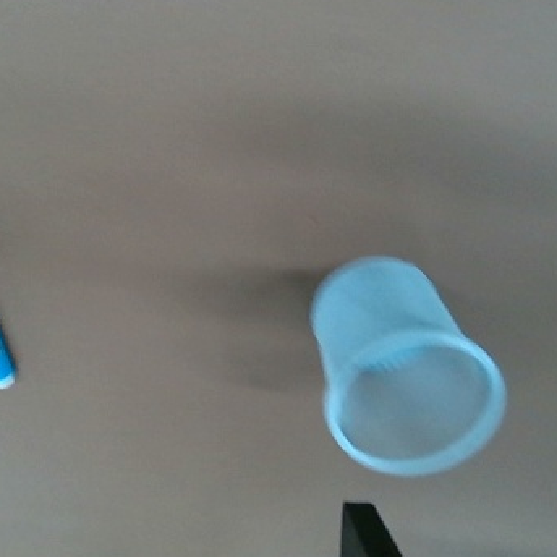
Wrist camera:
1. If I flick the cup sideways toward whichever left-or-right border of the image is closest, does it go left or right?
a. left b. right
b.
2. If the image centre were the origin and the x-axis pointed left, would the cup's x value be positive or negative?
a. negative b. positive
a.
